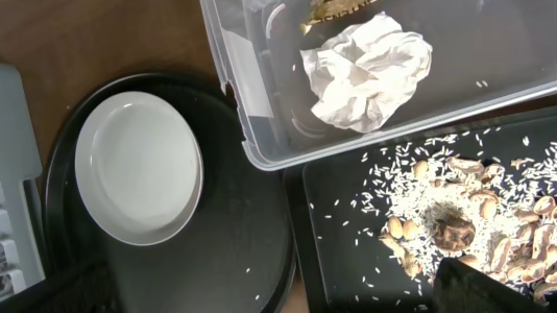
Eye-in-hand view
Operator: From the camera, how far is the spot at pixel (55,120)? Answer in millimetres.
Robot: approximately 470 millimetres
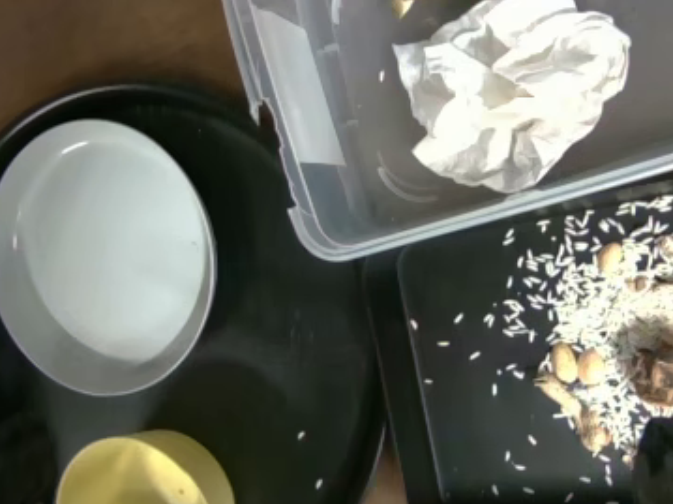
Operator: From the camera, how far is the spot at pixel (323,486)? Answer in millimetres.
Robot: approximately 393 millimetres
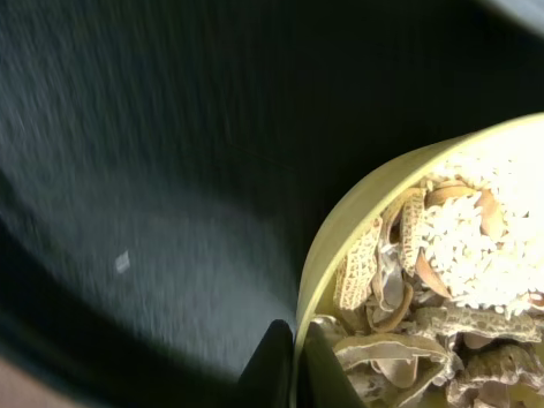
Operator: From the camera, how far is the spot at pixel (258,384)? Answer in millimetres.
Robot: approximately 63 millimetres
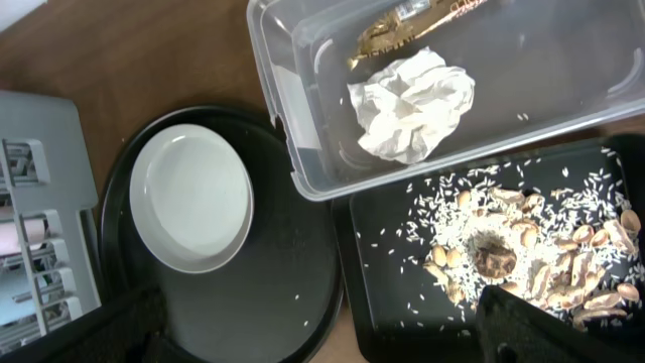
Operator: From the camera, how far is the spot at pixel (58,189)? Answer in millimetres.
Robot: approximately 443 millimetres
